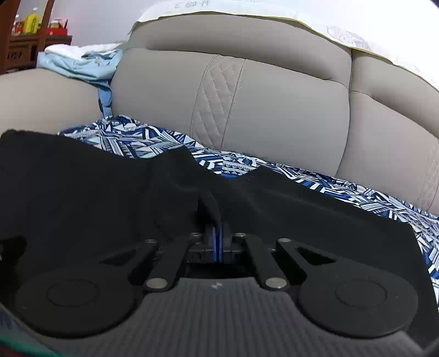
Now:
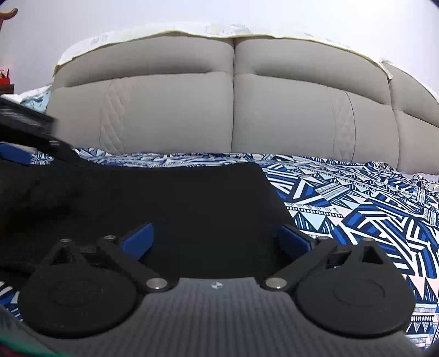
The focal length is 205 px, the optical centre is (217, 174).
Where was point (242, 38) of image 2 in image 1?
[361, 52]
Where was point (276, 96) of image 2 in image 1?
[387, 129]
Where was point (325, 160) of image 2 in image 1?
[411, 206]
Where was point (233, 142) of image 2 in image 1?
[341, 166]
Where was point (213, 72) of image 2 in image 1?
[332, 82]
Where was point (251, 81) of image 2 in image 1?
[366, 104]
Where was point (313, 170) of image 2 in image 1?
[416, 226]
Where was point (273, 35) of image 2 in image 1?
[391, 60]
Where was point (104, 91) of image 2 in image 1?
[205, 67]
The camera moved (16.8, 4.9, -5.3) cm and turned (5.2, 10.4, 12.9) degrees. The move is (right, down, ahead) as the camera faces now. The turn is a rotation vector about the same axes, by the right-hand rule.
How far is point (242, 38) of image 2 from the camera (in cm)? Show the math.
Same point in image 1: (361, 52)
Lens distortion: too large to triangulate
Estimated depth ≈ 53.8 cm
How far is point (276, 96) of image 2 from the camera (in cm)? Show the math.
Same point in image 1: (387, 129)
Lens distortion: too large to triangulate
Estimated depth ≈ 51.7 cm
